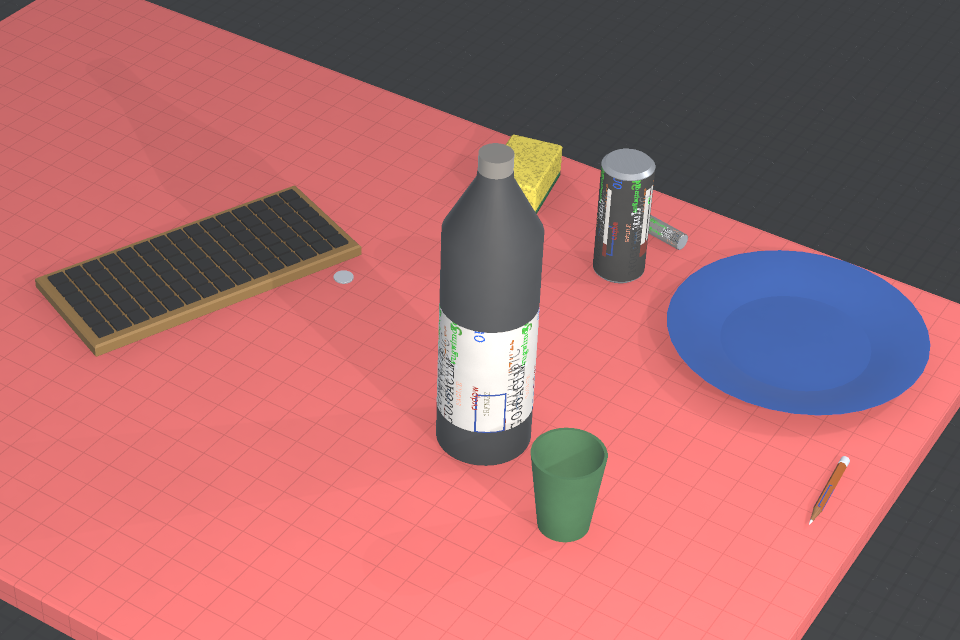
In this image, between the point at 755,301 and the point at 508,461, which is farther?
the point at 755,301

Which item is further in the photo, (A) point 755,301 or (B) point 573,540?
(A) point 755,301

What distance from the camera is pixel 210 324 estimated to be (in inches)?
78.03

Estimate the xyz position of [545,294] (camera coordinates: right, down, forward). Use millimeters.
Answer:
(66, -26, 2037)

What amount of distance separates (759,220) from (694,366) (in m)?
1.619

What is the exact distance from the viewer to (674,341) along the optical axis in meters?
1.952

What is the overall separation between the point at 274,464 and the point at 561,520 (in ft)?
0.896

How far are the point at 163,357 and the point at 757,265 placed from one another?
1.984 ft

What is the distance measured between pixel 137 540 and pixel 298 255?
411 millimetres

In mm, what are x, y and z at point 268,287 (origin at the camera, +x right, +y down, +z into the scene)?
(-211, -32, 2022)

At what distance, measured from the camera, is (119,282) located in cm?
200.7

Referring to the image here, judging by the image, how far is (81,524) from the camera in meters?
1.760

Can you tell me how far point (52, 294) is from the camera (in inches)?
78.27

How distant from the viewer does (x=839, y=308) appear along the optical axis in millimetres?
2028

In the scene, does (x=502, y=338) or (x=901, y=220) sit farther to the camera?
(x=901, y=220)

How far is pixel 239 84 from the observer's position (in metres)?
2.325

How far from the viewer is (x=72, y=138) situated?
2.228m

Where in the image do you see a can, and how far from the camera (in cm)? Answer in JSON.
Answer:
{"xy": [623, 215], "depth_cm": 199.8}

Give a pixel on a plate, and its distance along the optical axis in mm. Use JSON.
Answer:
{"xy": [798, 332], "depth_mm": 1996}
